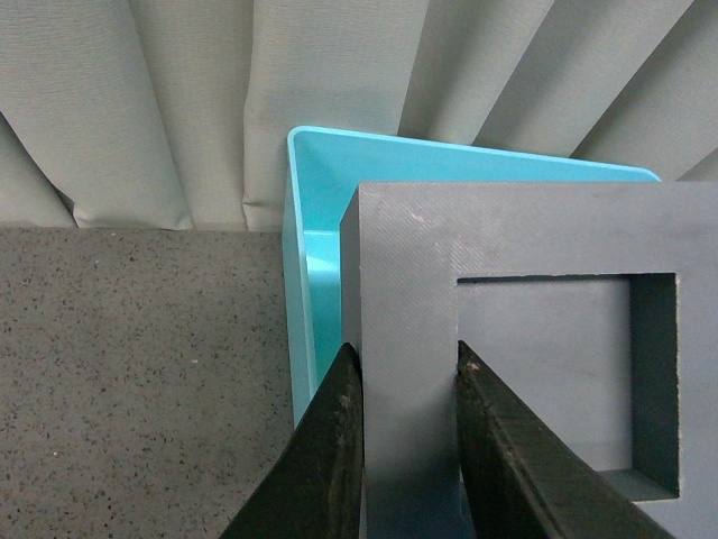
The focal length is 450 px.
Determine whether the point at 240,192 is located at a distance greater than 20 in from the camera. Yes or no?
no

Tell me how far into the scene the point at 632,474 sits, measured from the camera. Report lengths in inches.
4.2 in

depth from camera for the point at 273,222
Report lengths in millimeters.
373 mm

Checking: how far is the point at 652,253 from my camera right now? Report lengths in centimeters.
9.6 cm

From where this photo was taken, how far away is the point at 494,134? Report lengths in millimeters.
361 mm

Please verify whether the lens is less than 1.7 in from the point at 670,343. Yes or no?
no

